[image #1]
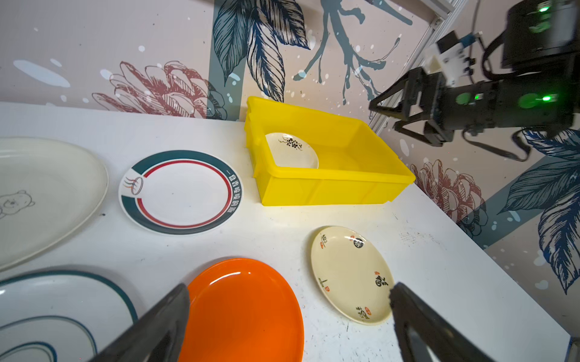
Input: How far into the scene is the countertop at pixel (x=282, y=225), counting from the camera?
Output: 37.3 cm
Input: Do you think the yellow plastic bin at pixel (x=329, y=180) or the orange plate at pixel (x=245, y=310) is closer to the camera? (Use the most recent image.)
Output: The orange plate
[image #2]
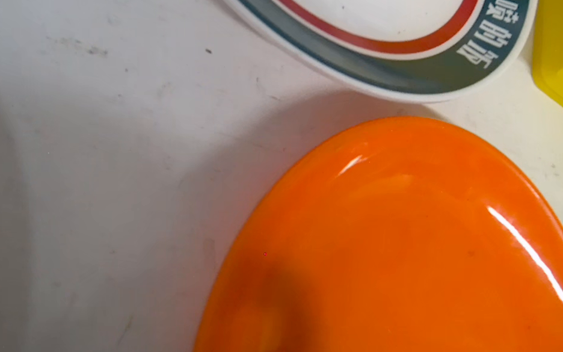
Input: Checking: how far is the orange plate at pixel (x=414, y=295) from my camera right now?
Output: 13.0 cm
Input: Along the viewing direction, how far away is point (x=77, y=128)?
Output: 9.6 cm
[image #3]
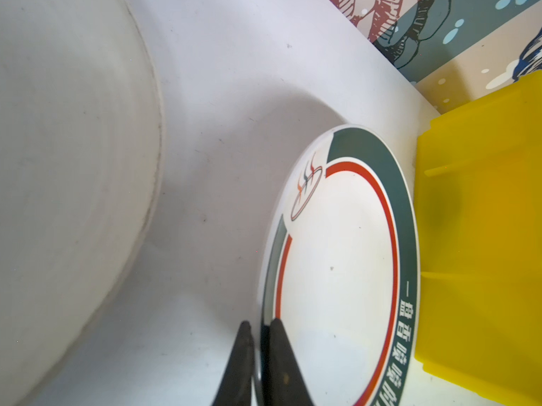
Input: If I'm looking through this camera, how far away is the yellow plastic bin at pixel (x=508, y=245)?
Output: 17.1 cm
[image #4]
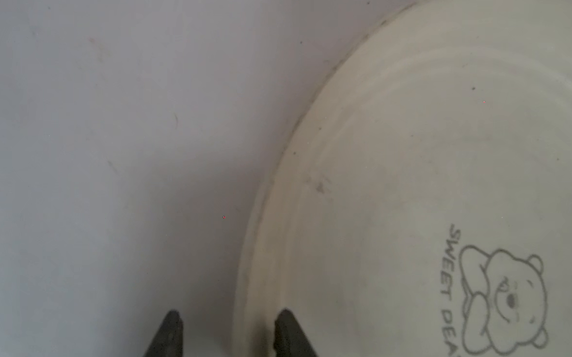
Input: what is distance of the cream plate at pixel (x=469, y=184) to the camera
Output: 13.8 cm
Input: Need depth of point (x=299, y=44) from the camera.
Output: 11.7 cm
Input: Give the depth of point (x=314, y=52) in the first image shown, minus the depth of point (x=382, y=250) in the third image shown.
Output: 37.3 cm
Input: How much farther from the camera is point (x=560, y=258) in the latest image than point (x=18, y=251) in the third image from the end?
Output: 6.5 cm
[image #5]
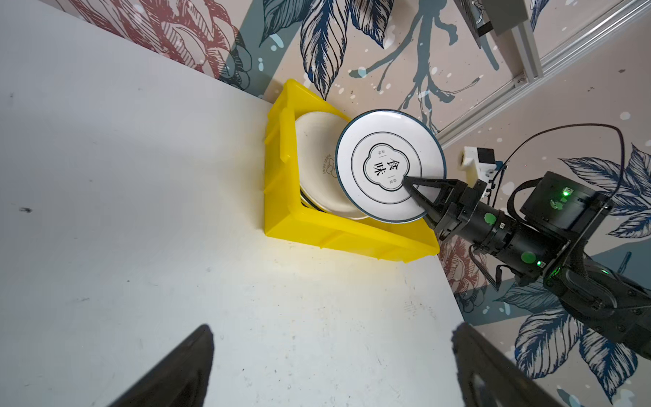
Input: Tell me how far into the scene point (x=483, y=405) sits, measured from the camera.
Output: 8.0 cm
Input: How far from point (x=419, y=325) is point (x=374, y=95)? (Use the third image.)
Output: 19.9 cm
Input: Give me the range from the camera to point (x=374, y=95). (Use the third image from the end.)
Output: 24.4 cm
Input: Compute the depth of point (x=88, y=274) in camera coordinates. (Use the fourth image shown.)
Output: 9.2 cm
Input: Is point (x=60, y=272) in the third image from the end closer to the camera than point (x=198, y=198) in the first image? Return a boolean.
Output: True
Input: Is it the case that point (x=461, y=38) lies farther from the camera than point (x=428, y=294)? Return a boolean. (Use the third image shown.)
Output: True
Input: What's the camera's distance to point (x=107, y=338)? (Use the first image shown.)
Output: 19.7 cm
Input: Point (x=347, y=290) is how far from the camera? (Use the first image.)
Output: 32.5 cm
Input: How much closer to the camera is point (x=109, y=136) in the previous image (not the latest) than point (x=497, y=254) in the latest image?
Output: 23.4 cm
